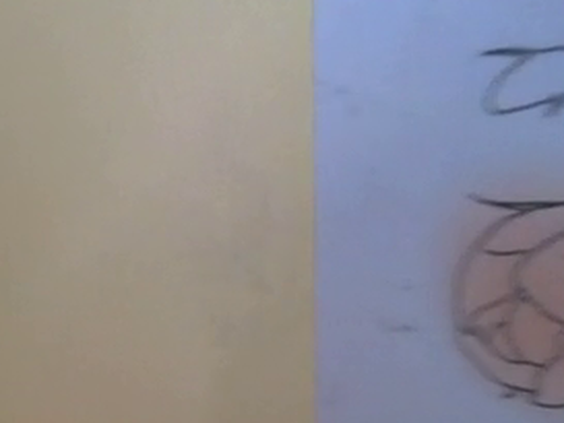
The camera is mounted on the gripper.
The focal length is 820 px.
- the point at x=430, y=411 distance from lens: 73mm
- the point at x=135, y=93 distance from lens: 83mm
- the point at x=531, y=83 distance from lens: 63mm
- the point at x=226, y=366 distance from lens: 84mm
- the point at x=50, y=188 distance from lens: 87mm
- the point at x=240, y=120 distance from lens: 77mm
